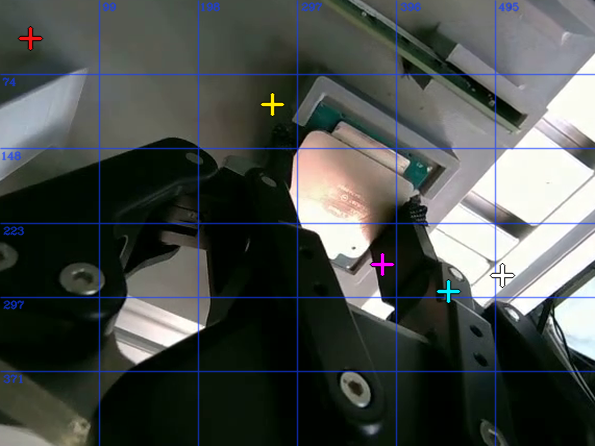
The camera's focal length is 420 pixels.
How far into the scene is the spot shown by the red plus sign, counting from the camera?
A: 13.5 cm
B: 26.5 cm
A: 13.5 cm
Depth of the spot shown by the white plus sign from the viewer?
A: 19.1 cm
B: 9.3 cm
A: 19.1 cm
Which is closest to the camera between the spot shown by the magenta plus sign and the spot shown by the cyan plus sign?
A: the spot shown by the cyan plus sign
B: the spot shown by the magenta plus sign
A: the spot shown by the cyan plus sign
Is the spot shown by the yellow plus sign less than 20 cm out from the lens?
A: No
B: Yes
B: Yes
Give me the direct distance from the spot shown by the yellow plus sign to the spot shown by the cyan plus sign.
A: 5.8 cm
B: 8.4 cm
B: 8.4 cm
